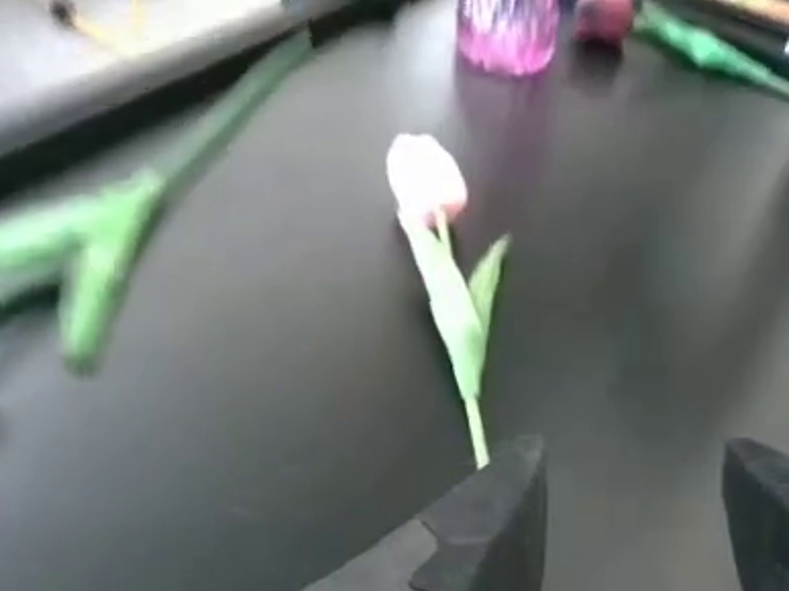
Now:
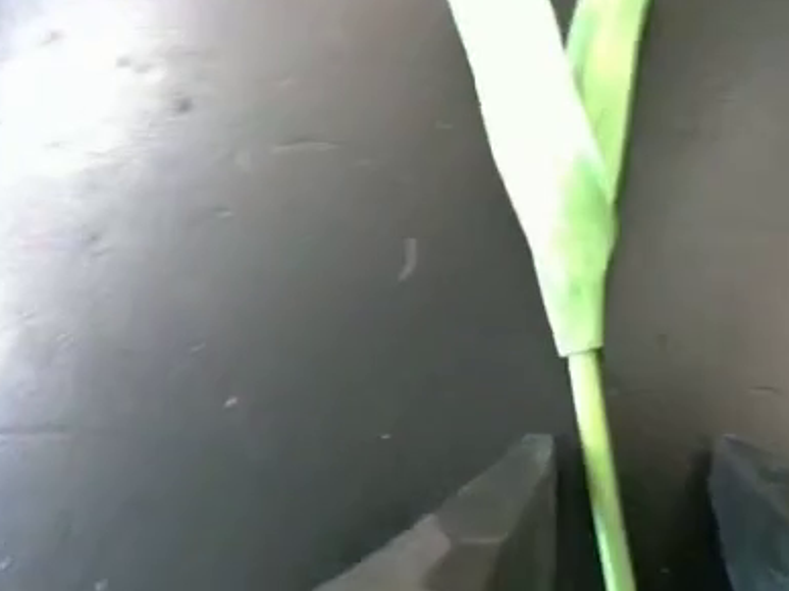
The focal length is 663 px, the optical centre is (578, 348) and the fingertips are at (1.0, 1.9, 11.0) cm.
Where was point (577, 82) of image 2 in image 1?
[473, 295]
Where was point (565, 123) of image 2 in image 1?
[464, 306]
